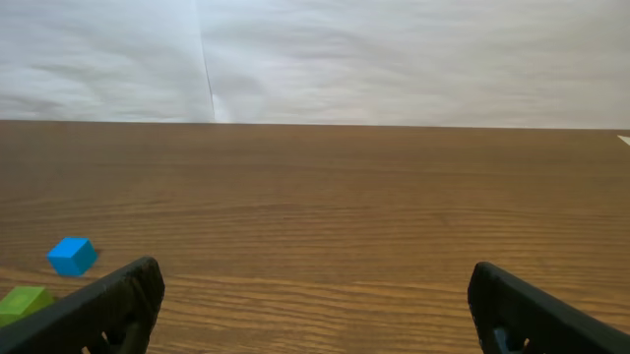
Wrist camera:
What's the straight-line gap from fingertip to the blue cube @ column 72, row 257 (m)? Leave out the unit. 0.318
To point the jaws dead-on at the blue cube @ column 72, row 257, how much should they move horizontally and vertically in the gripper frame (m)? 0.237 left, then 0.139 down
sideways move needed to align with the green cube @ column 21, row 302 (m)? 0.244 left
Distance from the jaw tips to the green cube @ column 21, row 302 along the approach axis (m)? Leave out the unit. 0.108
